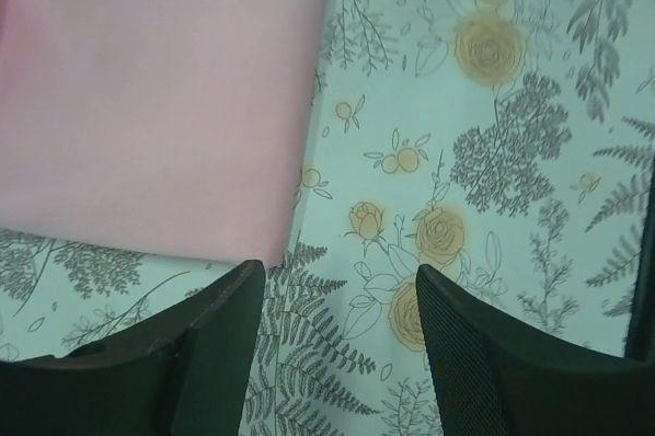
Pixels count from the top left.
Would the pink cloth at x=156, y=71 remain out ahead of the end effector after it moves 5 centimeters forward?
Yes

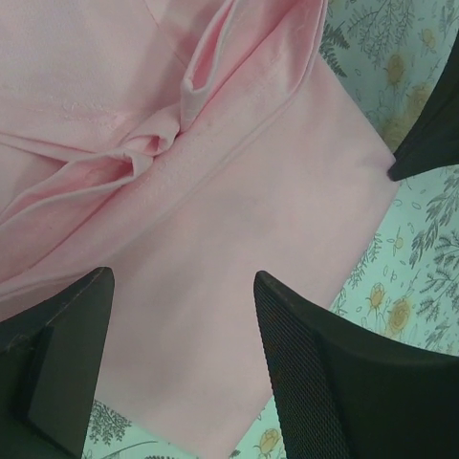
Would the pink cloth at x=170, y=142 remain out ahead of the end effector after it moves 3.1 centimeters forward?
Yes

